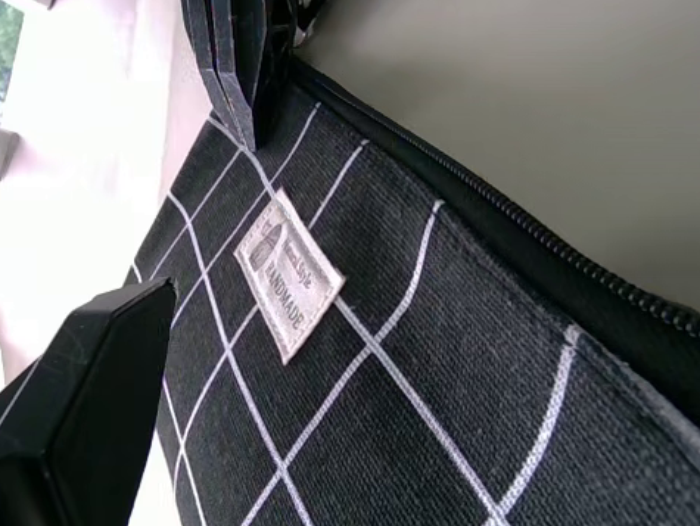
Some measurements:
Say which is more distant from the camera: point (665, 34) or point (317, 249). Point (317, 249).
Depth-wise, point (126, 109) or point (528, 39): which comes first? Point (528, 39).
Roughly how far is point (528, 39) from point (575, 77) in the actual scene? 1.6 centimetres.
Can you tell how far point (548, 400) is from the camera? 8.9 centimetres.
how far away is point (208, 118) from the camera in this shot 20.7 centimetres.
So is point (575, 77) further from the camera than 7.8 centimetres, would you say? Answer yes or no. Yes.
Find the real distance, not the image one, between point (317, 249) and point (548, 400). 6.8 centimetres.
